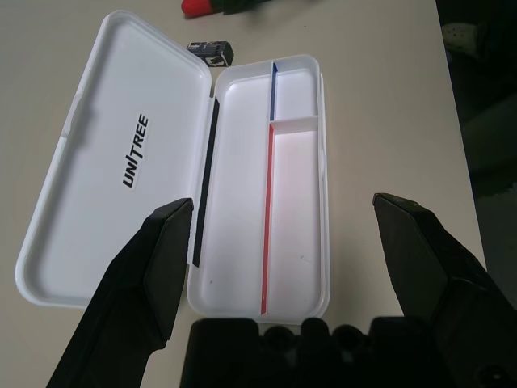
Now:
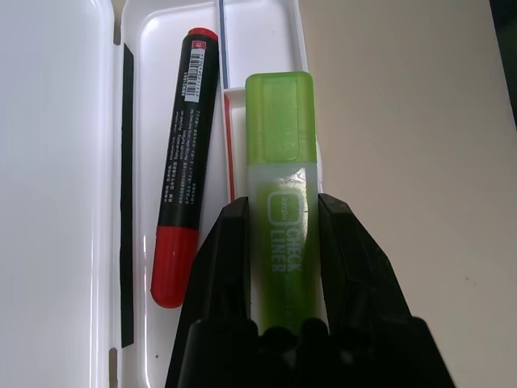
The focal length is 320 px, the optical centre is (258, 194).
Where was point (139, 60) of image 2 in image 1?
[222, 107]
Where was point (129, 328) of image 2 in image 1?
[198, 256]
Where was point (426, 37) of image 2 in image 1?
[407, 93]
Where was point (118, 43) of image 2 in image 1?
[212, 96]
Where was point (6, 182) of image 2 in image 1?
[147, 161]
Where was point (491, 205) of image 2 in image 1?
[446, 198]
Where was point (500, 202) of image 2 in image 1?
[453, 196]
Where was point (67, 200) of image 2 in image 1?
[174, 178]
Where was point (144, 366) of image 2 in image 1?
[203, 284]
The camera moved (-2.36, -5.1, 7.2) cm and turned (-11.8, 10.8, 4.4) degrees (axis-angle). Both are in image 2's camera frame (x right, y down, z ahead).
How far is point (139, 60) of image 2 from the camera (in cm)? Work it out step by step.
Same point in image 1: (222, 107)
Lens distortion: small
With the camera's turn undone = (222, 107) rotated by (11.8, -10.8, -4.4) degrees = (142, 31)
Shift in y = 31 - 60 = -29 px
Pixels from centre = 31 - 194 = -163 px
Depth = (focal length × move down - pixels from centre × move ahead) / shift = (320 × (-5.1) - (-163) × 7.2) / (-29) = (-1632 - (-1173.6)) / (-29) = -458.4 / (-29) = 15.8 cm
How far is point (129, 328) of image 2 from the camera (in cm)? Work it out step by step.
Same point in image 1: (198, 256)
Lens distortion: small
With the camera's turn undone = (198, 256) rotated by (11.8, -10.8, -4.4) degrees = (137, 198)
Shift in y = 198 - 328 = -130 px
Pixels from centre = 198 - 194 = 4 px
Depth = (focal length × move down - pixels from centre × move ahead) / shift = (320 × (-5.1) - 4 × 7.2) / (-130) = (-1632 - 28.8) / (-130) = -1660.8 / (-130) = 12.8 cm
